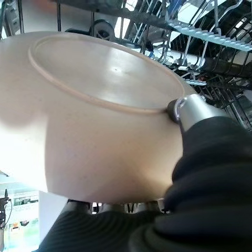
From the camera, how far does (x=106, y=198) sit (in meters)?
0.074

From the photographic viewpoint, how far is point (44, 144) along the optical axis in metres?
0.073

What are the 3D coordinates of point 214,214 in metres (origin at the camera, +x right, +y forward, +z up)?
(0.024, 0.043, -0.024)

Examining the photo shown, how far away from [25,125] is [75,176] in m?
0.033

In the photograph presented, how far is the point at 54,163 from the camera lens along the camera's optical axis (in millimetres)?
73

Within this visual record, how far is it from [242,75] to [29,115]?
0.438m

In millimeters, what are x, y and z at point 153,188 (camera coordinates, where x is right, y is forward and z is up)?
(14, 79, -31)

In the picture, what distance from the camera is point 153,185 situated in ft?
0.261

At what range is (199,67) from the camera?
307mm

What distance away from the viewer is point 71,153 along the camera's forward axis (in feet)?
0.239

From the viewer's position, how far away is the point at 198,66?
0.305 metres

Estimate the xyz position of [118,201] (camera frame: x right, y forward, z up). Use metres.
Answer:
(-0.003, 0.076, -0.036)

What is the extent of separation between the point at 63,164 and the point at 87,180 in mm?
13

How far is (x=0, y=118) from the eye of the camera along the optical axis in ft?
0.243

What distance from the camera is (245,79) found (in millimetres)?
374
